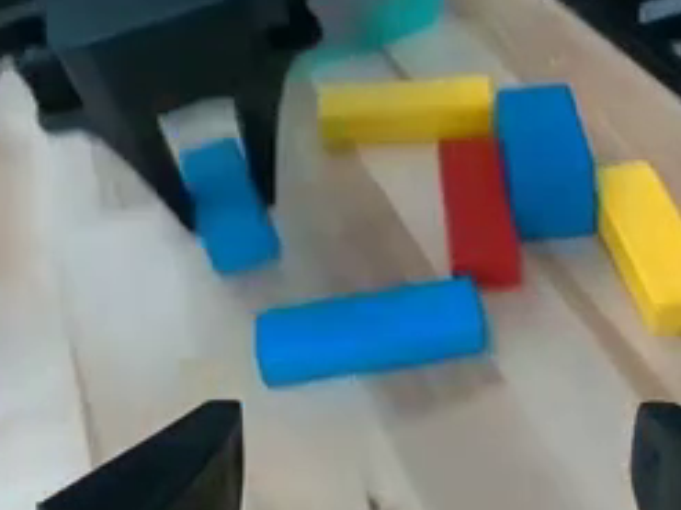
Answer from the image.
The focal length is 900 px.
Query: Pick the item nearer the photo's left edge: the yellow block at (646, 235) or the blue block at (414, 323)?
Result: The blue block
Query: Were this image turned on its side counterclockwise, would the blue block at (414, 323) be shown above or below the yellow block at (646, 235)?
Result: Below
